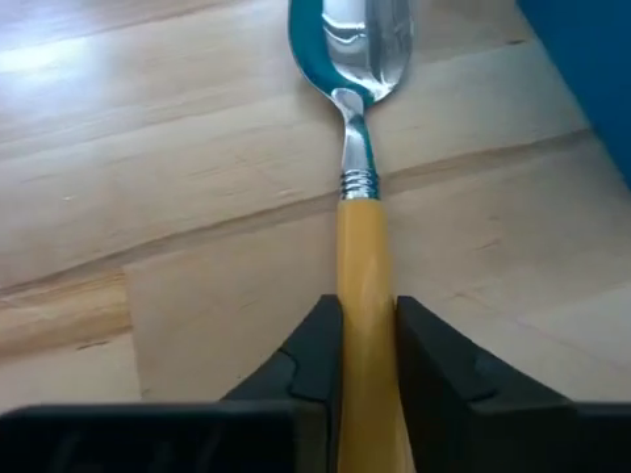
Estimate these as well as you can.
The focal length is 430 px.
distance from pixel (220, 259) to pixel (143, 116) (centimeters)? 5.0
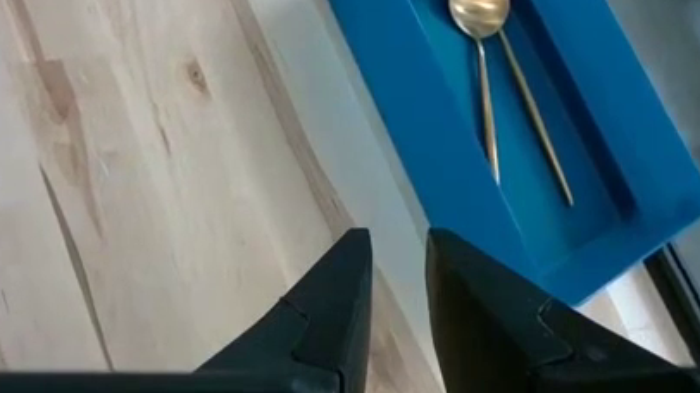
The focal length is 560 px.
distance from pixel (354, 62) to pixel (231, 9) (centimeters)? 8.1
